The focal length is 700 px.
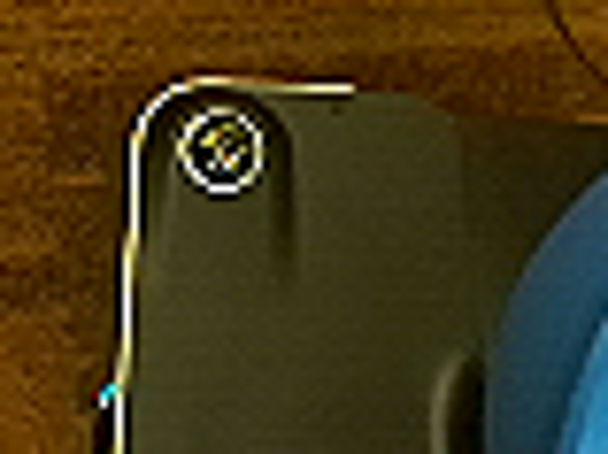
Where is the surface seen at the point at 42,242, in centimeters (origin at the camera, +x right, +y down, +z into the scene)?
(-25.0, 1.4, 70.2)

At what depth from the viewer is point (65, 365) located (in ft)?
2.257

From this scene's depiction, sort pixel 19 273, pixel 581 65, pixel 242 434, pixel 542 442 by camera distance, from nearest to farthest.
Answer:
pixel 542 442, pixel 242 434, pixel 19 273, pixel 581 65

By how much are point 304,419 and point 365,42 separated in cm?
49.8

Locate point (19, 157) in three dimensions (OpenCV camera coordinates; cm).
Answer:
(-27.7, -6.9, 71.1)

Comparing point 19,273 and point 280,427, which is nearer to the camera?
point 280,427

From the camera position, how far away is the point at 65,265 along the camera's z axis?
2.305ft

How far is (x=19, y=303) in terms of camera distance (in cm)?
68.9

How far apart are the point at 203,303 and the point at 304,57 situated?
1.370 feet

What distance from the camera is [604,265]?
11.7 cm

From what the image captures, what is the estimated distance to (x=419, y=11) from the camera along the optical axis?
82.6 centimetres

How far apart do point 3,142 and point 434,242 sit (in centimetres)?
45.4

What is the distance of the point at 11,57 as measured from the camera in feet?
2.376

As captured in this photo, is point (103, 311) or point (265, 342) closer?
point (265, 342)

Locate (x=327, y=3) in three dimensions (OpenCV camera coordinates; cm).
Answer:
(2.8, -26.1, 80.4)

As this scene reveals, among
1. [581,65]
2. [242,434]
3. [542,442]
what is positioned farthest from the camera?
[581,65]

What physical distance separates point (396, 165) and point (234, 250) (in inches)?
5.12

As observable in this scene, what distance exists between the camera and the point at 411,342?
18.56 inches

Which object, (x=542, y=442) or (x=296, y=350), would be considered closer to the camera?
(x=542, y=442)

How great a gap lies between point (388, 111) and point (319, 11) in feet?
1.117

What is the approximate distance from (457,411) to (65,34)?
548 millimetres

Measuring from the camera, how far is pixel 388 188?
0.492 metres

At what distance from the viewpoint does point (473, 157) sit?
532 millimetres
